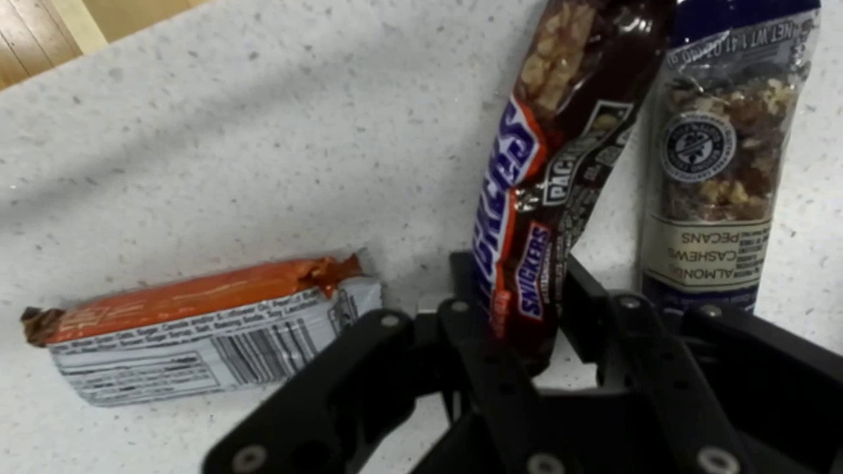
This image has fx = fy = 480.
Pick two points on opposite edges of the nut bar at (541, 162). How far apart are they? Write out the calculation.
Actual size ≈ 3.2 cm
Edges: (493, 144), (602, 186)
Size in the image = √((602 − 493)² + (186 − 144)²) = 117 px
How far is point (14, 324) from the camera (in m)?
0.188
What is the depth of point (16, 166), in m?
0.159
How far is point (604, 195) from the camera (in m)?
0.158
